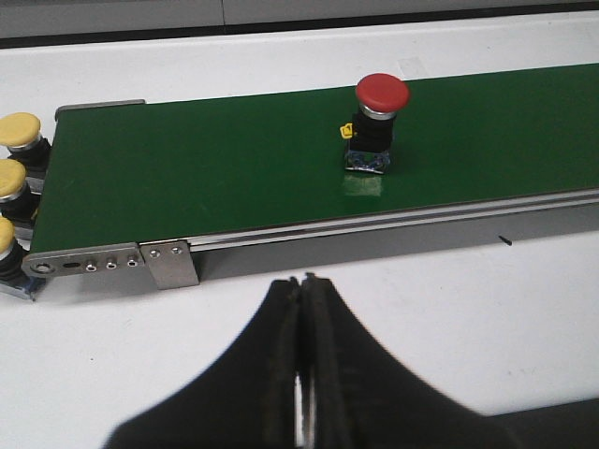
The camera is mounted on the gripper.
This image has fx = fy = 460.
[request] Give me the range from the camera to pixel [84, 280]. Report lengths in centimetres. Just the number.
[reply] 39.3
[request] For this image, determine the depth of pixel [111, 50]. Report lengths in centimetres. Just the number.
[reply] 57.7
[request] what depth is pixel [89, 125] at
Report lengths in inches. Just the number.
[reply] 15.9
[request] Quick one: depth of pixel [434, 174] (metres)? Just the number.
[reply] 0.380
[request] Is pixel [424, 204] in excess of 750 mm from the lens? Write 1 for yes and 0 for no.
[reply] 0
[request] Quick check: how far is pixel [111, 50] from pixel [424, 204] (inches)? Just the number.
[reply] 17.3
